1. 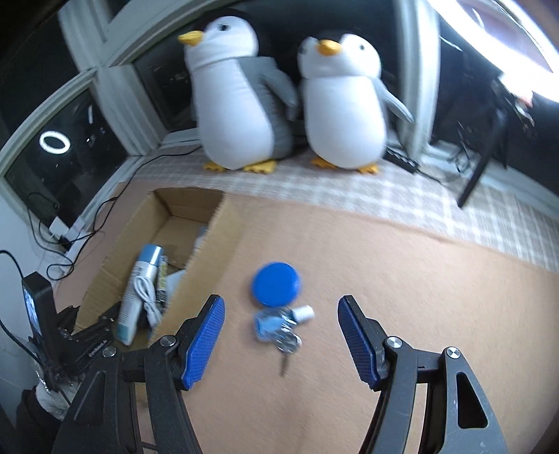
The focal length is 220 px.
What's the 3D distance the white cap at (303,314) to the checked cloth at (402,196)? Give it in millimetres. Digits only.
210
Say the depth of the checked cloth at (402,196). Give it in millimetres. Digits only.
263
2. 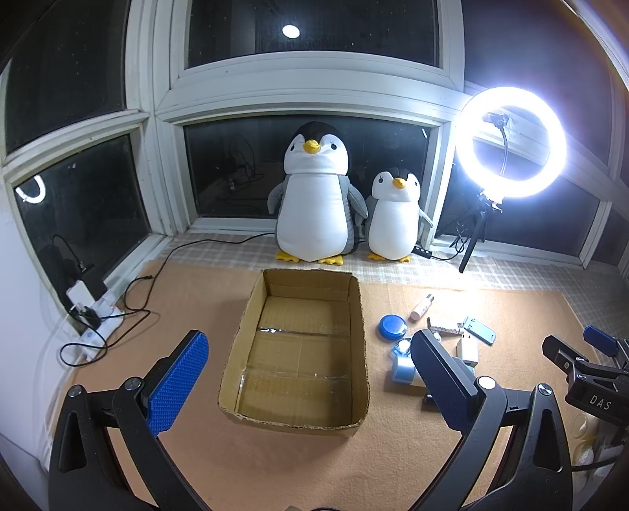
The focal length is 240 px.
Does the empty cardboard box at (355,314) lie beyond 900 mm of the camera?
no
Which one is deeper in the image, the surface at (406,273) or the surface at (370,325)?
surface at (406,273)
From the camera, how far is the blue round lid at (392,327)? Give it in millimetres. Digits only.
377
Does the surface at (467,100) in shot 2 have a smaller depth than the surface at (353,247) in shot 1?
no
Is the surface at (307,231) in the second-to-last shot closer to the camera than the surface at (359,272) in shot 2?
yes
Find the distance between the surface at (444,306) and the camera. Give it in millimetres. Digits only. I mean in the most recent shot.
427
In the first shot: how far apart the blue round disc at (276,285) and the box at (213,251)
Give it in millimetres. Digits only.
75
